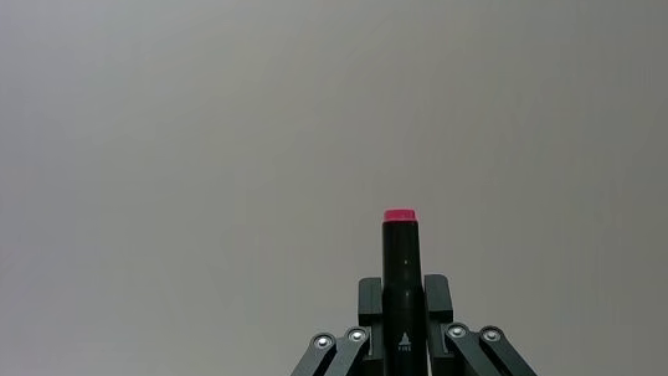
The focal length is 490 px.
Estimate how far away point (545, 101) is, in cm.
32.8
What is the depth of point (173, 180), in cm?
43.2
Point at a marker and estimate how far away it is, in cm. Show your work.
Pixel: (402, 288)
Edges: (382, 300), (423, 298)
Size in the image = √((423 − 382)² + (300 − 298)²) = 41 px
Physical size ≈ 1.3 cm
Depth = focal length × physical size ÷ size in the image = 490 × 1.3 ÷ 41 = 15.5 cm
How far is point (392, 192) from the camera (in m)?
0.368
